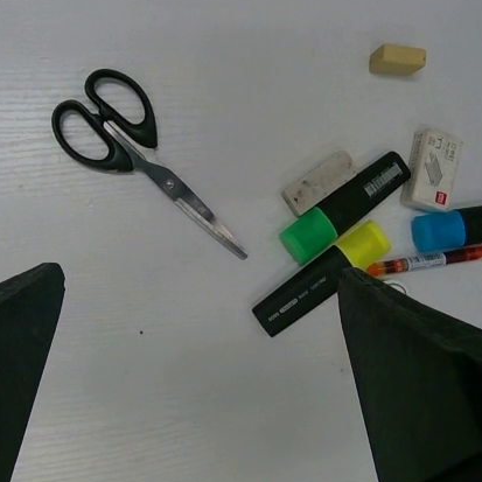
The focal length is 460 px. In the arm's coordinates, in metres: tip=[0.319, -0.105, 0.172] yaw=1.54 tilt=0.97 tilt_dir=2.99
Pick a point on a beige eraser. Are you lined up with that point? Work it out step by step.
Beige eraser: pixel (397, 58)
Going straight down, the gripper lands at: (164, 266)
Gap right in the picture ≈ 0.156 m
Gap up in the picture ≈ 0.144 m
Picture right, in the arm's axes = (cos(yaw), sin(yaw)) = (cos(1.54), sin(1.54)) = (0.031, 1.000)
Picture up, in the arm's axes = (-sin(yaw), cos(yaw)) = (-1.000, 0.031)
Move = gap right × picture right + gap up × picture up = 0.156 × (0.031, 1.000) + 0.144 × (-1.000, 0.031) = (-0.139, 0.160) m
Target = tip + move = (0.319, -0.105) + (-0.139, 0.160) = (0.180, 0.055) m
Length of the move = √((-0.139)² + 0.160²) = 0.212 m
Lined up (within 0.02 m)? 0.212 ≥ 0.02, so no
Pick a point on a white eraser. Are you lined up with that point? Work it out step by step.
White eraser: pixel (318, 181)
Going straight down, the gripper lands at: (164, 266)
Gap right in the picture ≈ 0.102 m
Gap up in the picture ≈ 0.058 m
Picture right, in the arm's axes = (cos(yaw), sin(yaw)) = (cos(1.54), sin(1.54)) = (0.031, 1.000)
Picture up, in the arm's axes = (-sin(yaw), cos(yaw)) = (-1.000, 0.031)
Move = gap right × picture right + gap up × picture up = 0.102 × (0.031, 1.000) + 0.058 × (-1.000, 0.031) = (-0.055, 0.104) m
Target = tip + move = (0.319, -0.105) + (-0.055, 0.104) = (0.264, -0.001) m
Length of the move = √((-0.055)² + 0.104²) = 0.118 m
Lined up (within 0.02 m)? 0.118 ≥ 0.02, so no
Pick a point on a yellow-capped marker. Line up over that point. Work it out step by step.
Yellow-capped marker: pixel (313, 283)
Going straight down, the gripper lands at: (164, 266)
Gap right in the picture ≈ 0.097 m
Gap up in the picture ≈ -0.010 m
Picture right, in the arm's axes = (cos(yaw), sin(yaw)) = (cos(1.54), sin(1.54)) = (0.031, 1.000)
Picture up, in the arm's axes = (-sin(yaw), cos(yaw)) = (-1.000, 0.031)
Move = gap right × picture right + gap up × picture up = 0.097 × (0.031, 1.000) + (-0.010) × (-1.000, 0.031) = (0.013, 0.097) m
Target = tip + move = (0.319, -0.105) + (0.013, 0.097) = (0.332, -0.008) m
Length of the move = √(0.013² + 0.097²) = 0.098 m
Lined up before moving (within 0.02 m)? 0.098 ≥ 0.02, so no
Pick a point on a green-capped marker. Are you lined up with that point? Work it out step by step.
Green-capped marker: pixel (347, 205)
Going straight down, the gripper lands at: (164, 266)
Gap right in the picture ≈ 0.122 m
Gap up in the picture ≈ 0.042 m
Picture right, in the arm's axes = (cos(yaw), sin(yaw)) = (cos(1.54), sin(1.54)) = (0.031, 1.000)
Picture up, in the arm's axes = (-sin(yaw), cos(yaw)) = (-1.000, 0.031)
Move = gap right × picture right + gap up × picture up = 0.122 × (0.031, 1.000) + 0.042 × (-1.000, 0.031) = (-0.038, 0.123) m
Target = tip + move = (0.319, -0.105) + (-0.038, 0.123) = (0.281, 0.018) m
Length of the move = √((-0.038)² + 0.123²) = 0.129 m
Lined up (within 0.02 m)? 0.129 ≥ 0.02, so no
